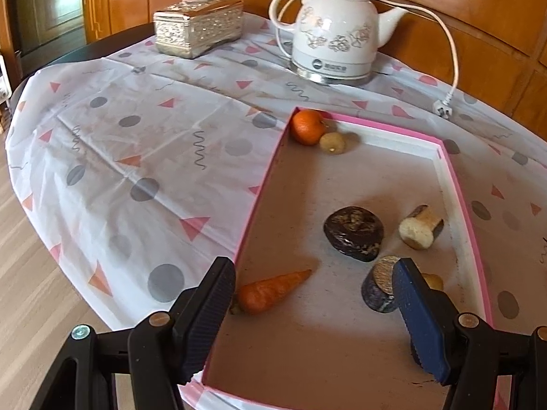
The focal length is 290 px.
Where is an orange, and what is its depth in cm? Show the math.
Location: (308, 127)
Opposite edges: (293, 115), (321, 136)
Span in pixels = sqrt((321 - 293)^2 + (136 - 115)^2) = 35 px
Real span: about 3.7 cm
Depth = focal length * real span / span in pixels = 290 * 3.7 / 35 = 30.7 cm
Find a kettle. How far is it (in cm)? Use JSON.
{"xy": [339, 30], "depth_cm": 39.4}
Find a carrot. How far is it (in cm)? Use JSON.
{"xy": [256, 297], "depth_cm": 16.7}
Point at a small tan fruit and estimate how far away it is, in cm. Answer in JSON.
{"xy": [332, 143], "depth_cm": 29.8}
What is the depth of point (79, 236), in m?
0.201
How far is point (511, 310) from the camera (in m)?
0.202
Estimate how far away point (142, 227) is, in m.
0.210
